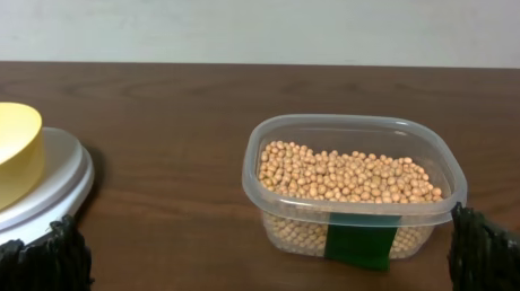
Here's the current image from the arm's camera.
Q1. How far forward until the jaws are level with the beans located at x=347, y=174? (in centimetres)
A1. roughly 18.1 centimetres

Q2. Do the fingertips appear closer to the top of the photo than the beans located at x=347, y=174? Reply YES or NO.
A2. NO

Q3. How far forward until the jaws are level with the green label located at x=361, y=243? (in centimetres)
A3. roughly 13.1 centimetres

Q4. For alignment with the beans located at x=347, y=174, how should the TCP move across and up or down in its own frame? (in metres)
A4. 0.070 metres to the right, 0.091 metres down

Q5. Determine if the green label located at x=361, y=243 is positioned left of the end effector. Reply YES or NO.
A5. NO

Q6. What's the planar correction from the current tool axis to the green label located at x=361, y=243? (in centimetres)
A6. 7.2 centimetres to the right, 11.6 centimetres down

